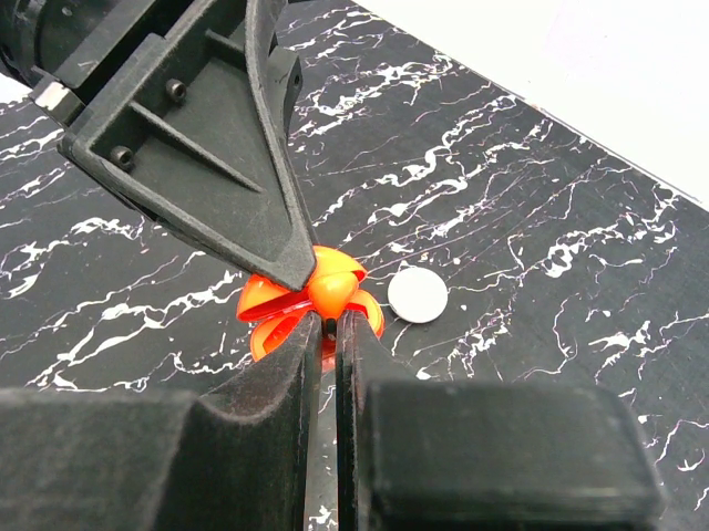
Tell me how far into the scene the spot at [547, 42] sits, measured from the camera. -> roughly 52.1 centimetres
Tell me how far into the scene the spot at [437, 157] sits, measured from the camera. -> roughly 48.2 centimetres
Tell me how far into the scene the spot at [509, 45] sits, measured from the camera. -> roughly 56.0 centimetres
Tell me how far into the scene the spot at [519, 121] sits, measured from the camera. -> roughly 52.5 centimetres
